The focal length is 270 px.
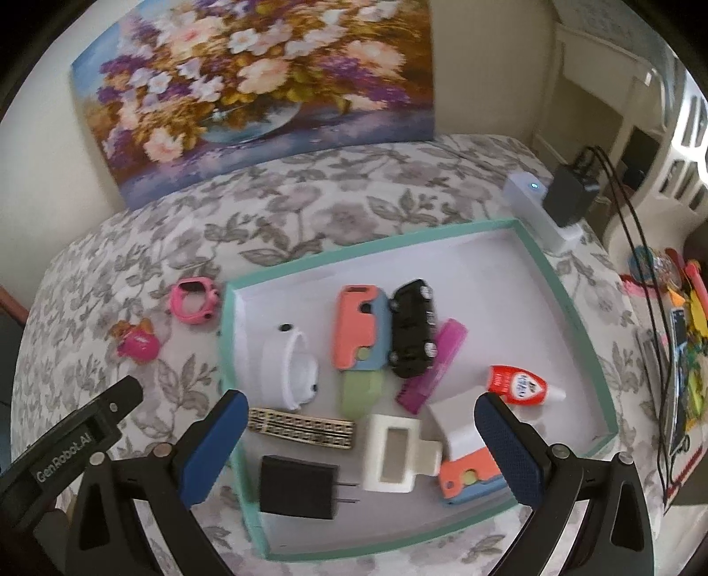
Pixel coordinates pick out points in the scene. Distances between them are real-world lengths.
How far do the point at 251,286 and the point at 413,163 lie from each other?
10.59 inches

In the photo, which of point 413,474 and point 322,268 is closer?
point 413,474

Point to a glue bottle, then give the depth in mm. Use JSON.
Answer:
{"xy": [518, 386], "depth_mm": 168}

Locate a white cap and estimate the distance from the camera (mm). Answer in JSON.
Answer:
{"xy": [290, 370], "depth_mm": 181}

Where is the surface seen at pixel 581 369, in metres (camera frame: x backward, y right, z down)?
(-0.180, 0.201, 0.052)

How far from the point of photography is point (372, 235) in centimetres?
27.2

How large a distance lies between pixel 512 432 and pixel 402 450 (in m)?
0.099

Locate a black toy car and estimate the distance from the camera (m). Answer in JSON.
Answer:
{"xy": [412, 328], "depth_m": 0.192}

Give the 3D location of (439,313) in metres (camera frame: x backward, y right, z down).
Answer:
(-0.223, 0.068, 0.001)

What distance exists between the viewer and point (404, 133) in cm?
35.0

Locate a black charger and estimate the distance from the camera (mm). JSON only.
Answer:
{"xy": [299, 488], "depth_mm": 145}

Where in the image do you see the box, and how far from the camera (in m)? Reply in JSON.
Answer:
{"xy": [571, 306], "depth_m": 0.187}

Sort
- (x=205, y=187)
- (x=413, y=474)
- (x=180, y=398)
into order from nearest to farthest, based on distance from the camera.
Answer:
(x=413, y=474) → (x=180, y=398) → (x=205, y=187)

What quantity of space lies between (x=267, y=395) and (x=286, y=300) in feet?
0.330

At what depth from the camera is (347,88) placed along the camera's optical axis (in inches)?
11.35

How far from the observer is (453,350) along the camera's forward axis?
199 mm

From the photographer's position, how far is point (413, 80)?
0.279 m

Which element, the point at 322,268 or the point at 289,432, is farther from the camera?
the point at 322,268

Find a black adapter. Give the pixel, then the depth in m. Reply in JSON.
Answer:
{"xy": [553, 204], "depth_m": 0.224}

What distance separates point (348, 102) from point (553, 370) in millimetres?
414

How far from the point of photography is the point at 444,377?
19.8 centimetres

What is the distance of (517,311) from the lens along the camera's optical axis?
8.54 inches

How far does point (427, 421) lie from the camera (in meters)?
0.168
